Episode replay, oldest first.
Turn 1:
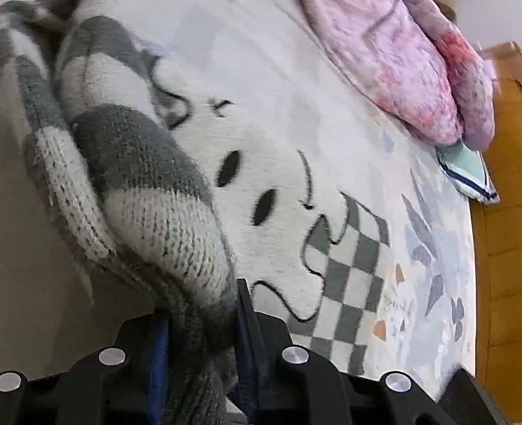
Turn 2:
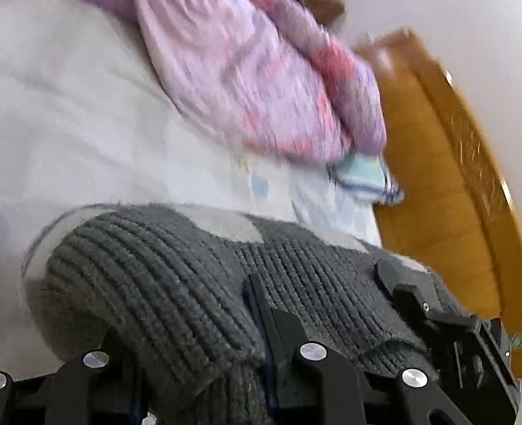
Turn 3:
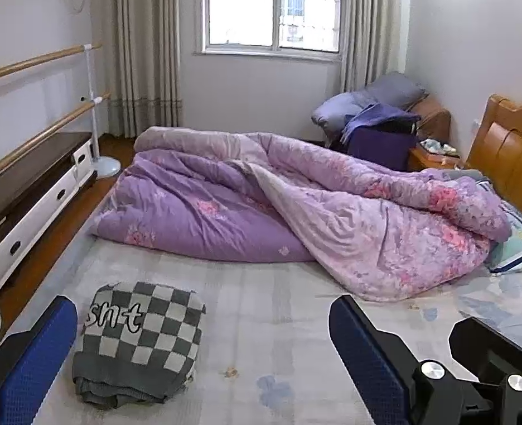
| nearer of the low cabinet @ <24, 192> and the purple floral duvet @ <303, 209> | The purple floral duvet. |
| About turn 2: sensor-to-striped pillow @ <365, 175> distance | 48.8 inches. |
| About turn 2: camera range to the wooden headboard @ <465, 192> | 49.1 inches. |
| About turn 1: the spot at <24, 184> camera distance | 8.1 inches. |
